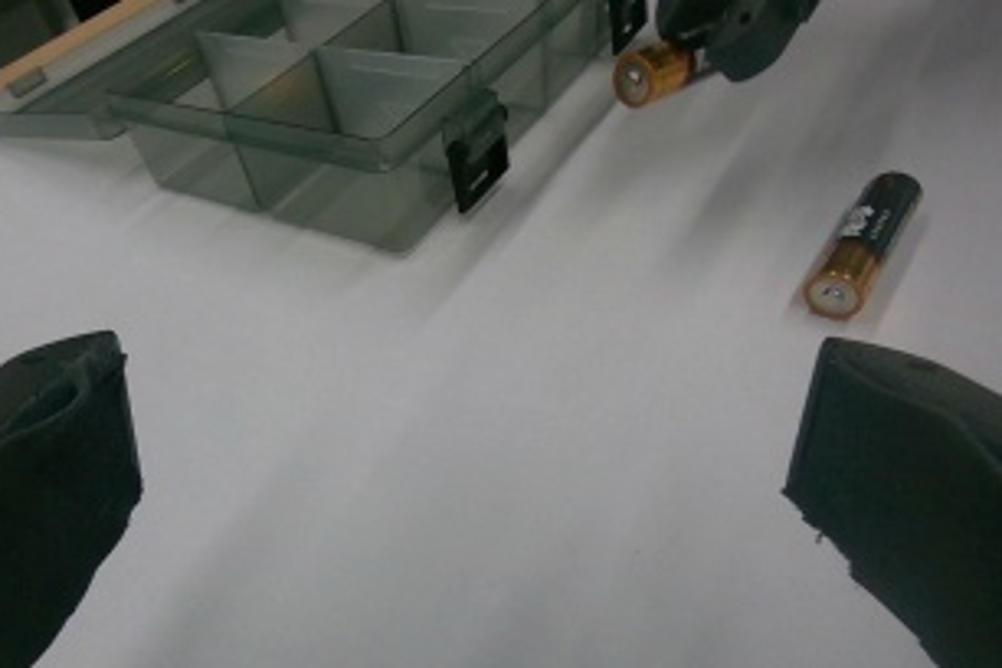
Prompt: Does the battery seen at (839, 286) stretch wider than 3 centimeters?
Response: No

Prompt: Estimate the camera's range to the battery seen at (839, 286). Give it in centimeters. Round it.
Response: 18 centimeters

